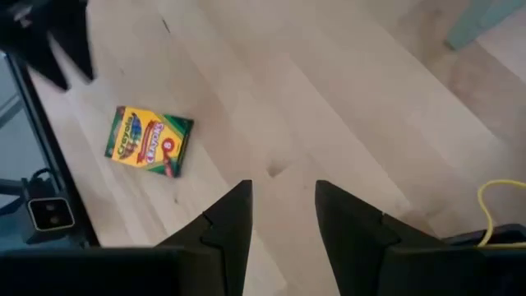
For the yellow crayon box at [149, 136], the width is 69 mm.
